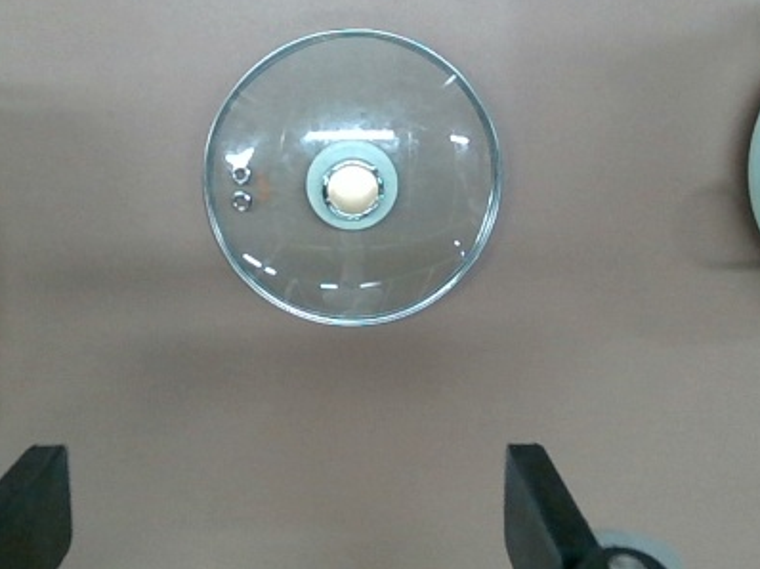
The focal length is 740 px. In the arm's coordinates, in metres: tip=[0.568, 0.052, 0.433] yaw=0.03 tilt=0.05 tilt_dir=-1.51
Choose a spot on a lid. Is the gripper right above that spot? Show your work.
Lid: pixel (352, 180)
Going straight down, the gripper lands at: (322, 193)
Gap right in the image ≈ 0.023 m
Gap up in the image ≈ 0.011 m
Image right, in the arm's axes = (cos(yaw), sin(yaw)) = (cos(0.03), sin(0.03)) = (1.000, 0.030)
Image up, in the arm's axes = (-sin(yaw), cos(yaw)) = (-0.030, 1.000)
Move = gap right * image right + gap up * image up = 0.023 * (1.000, 0.030) + 0.011 * (-0.030, 1.000) = (0.023, 0.012) m
Target = tip + move = (0.568, 0.052) + (0.023, 0.012) = (0.591, 0.064) m
Length of the move = sqrt(0.023^2 + 0.012^2) = 0.026 m
Lined up (within 0.02 m)? 0.026 >= 0.02, so no
